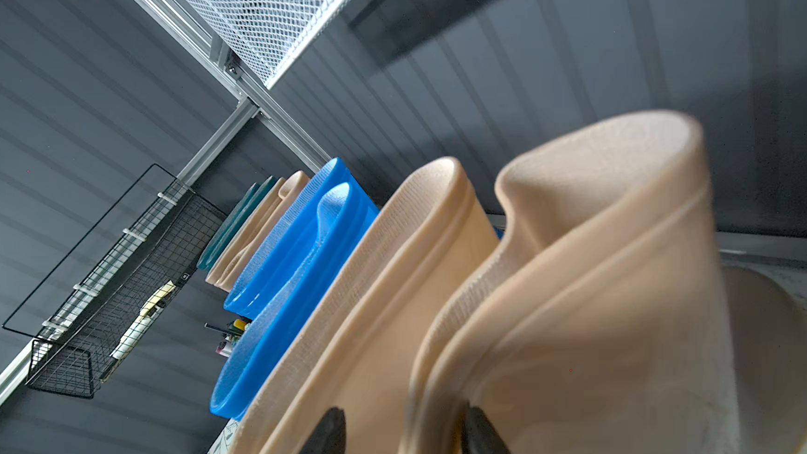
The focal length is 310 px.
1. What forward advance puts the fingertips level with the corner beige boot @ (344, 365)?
That'd be 34 mm.
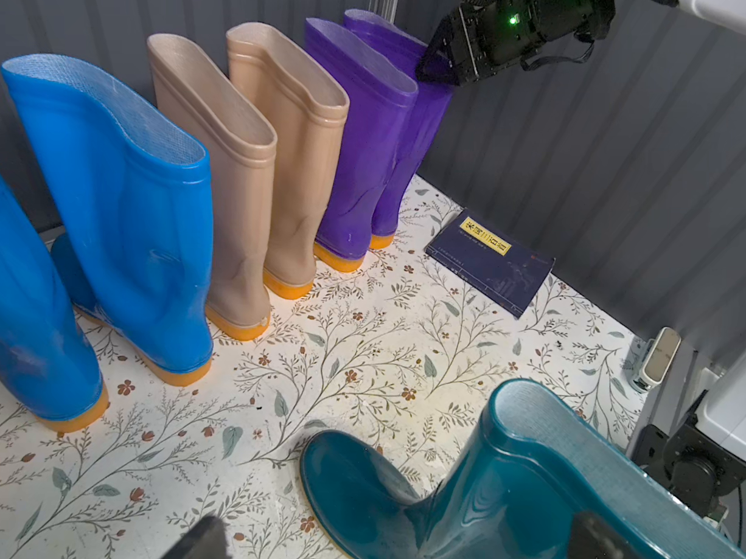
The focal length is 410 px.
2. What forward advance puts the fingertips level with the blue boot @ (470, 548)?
That'd be 100 mm.
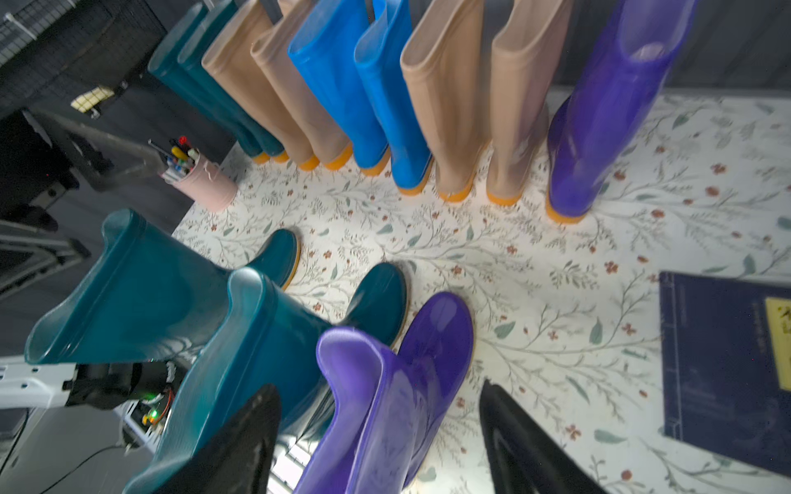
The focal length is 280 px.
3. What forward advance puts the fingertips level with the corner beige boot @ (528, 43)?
That'd be 221 mm.
